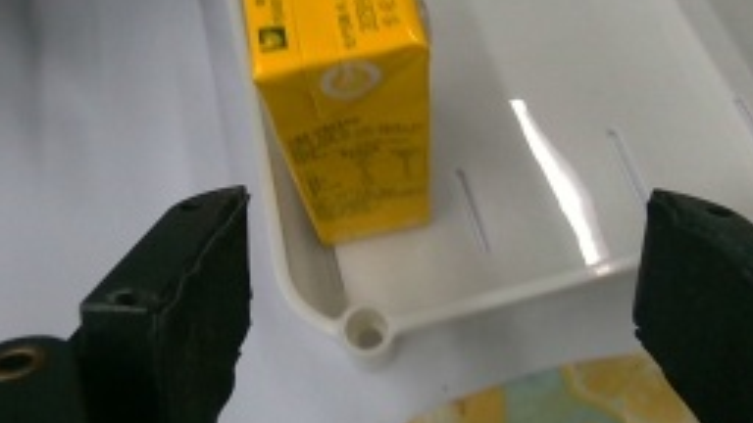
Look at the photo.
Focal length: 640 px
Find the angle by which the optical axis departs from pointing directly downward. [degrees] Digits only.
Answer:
23
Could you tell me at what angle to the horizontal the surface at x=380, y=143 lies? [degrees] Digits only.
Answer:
87
